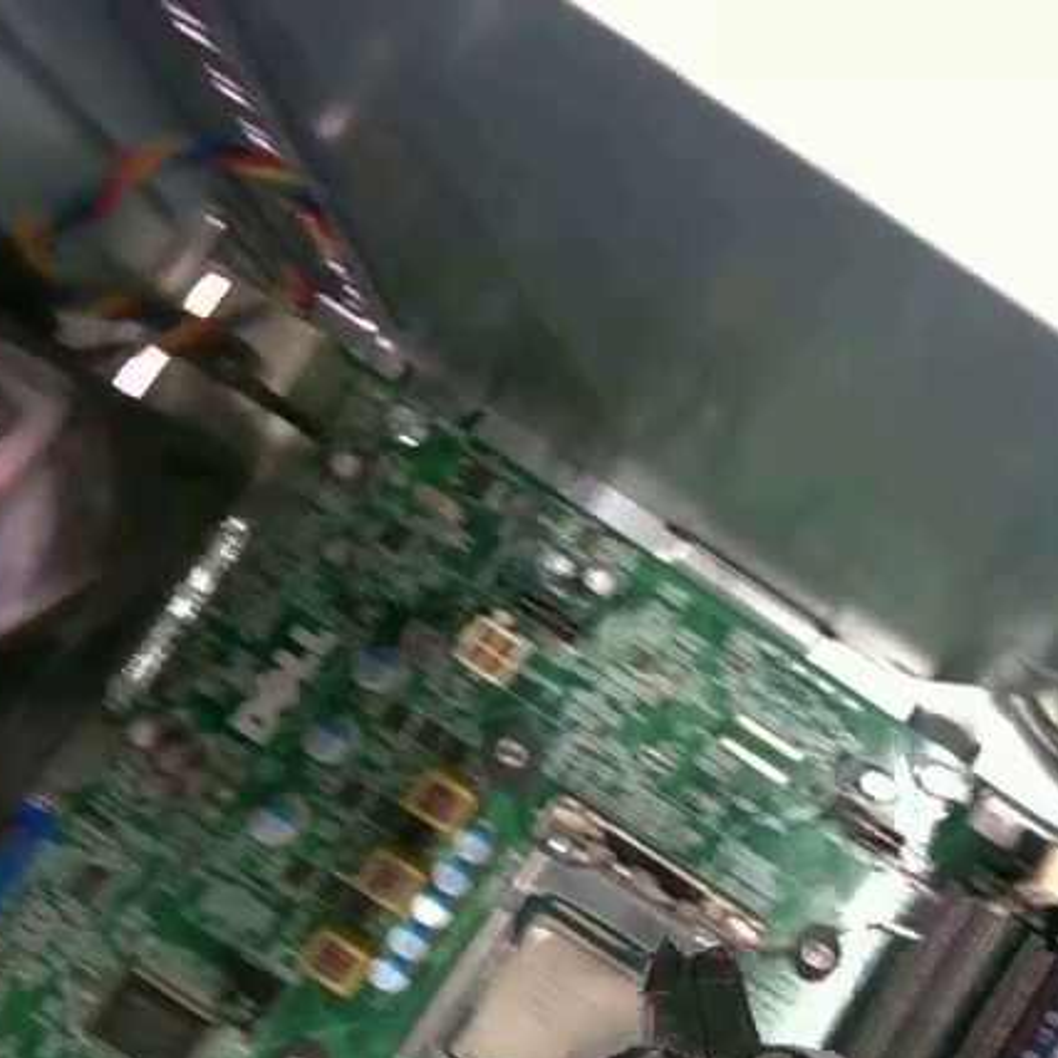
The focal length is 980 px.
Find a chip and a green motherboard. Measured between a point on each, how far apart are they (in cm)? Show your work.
Chip: pixel (149, 1027), depth ≈ 19.1 cm
Green motherboard: pixel (434, 749), depth ≈ 19.9 cm
Difference in the image plane ≈ 7.7 cm
Depth difference = 19.9 − 19.1 = 0.8 cm
Straight-line distance = √(difference in the image plane² + depth difference²) = √(7.7² + 0.8²) = 7.7 cm
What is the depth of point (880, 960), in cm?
20.2
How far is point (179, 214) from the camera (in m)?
0.154
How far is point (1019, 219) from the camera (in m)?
0.064
